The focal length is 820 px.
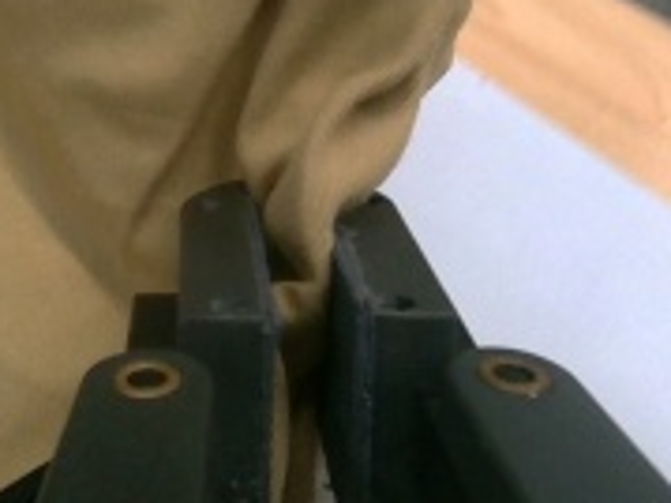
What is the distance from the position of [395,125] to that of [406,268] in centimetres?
2.0

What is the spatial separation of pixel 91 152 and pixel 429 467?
0.055 metres

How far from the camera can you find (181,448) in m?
0.060

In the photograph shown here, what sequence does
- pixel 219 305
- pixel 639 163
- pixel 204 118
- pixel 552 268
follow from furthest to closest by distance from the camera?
1. pixel 639 163
2. pixel 552 268
3. pixel 204 118
4. pixel 219 305

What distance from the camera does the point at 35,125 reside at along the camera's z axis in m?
0.105

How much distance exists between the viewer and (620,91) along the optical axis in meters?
0.316

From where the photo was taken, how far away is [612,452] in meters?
0.066

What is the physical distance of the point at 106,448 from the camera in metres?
0.059

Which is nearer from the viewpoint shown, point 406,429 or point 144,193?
point 406,429

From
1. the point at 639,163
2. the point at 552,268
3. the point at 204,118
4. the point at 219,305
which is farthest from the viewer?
the point at 639,163

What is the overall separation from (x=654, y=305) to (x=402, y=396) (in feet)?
0.595

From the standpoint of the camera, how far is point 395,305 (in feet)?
0.270

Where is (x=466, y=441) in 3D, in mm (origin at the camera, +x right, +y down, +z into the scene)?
(10, 15, 69)

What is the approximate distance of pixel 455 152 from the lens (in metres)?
0.262

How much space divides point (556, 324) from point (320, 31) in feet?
0.524

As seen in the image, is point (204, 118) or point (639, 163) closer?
point (204, 118)

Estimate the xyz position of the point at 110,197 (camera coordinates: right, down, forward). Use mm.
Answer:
(-29, -7, 102)

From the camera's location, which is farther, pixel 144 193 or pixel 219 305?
pixel 144 193

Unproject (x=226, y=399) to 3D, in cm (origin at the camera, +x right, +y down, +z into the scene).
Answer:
(-1.0, 1.4, 7.6)

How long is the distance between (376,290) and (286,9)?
35 mm

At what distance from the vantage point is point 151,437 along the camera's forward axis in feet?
0.200

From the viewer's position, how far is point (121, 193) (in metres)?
0.101
